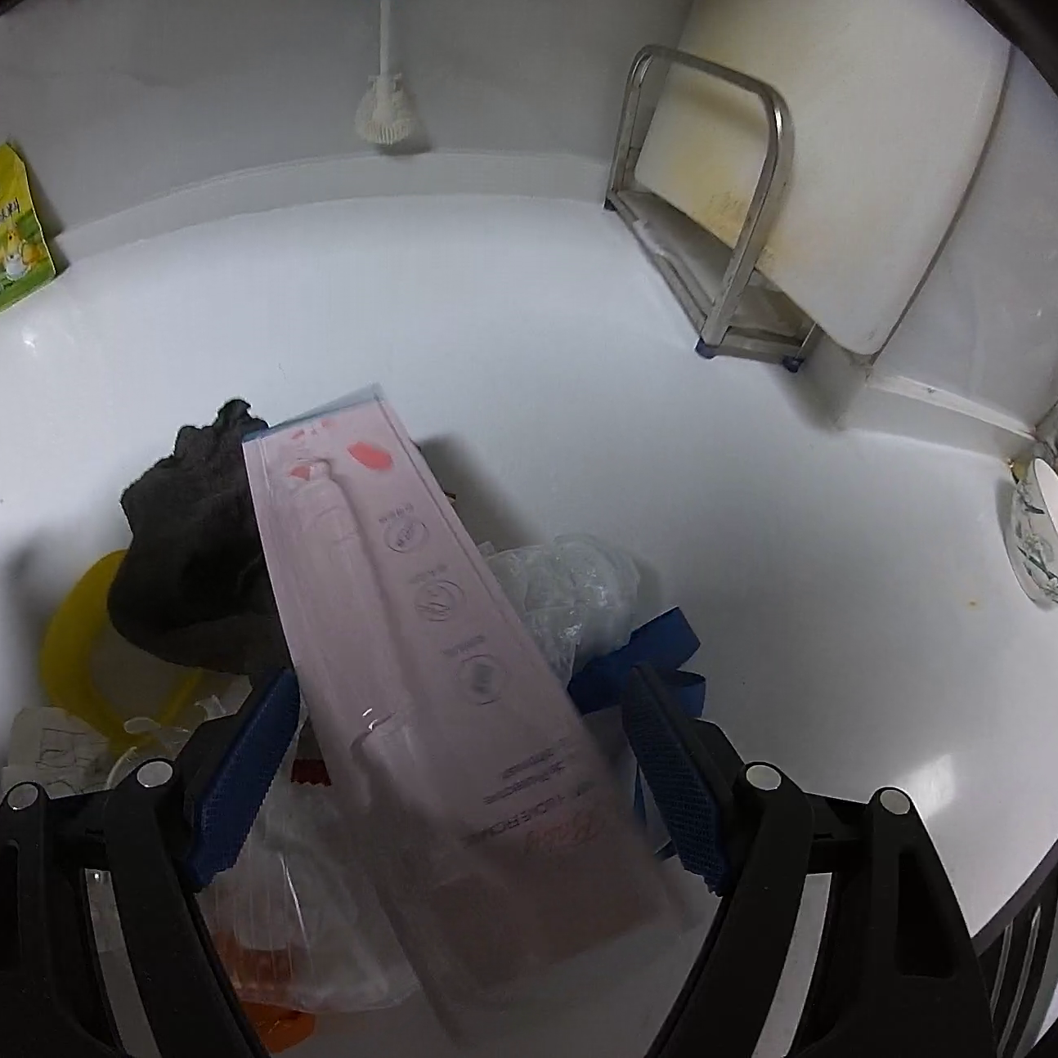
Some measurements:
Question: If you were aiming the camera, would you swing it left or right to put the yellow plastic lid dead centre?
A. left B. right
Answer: A

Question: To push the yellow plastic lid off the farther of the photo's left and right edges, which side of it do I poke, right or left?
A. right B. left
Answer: B

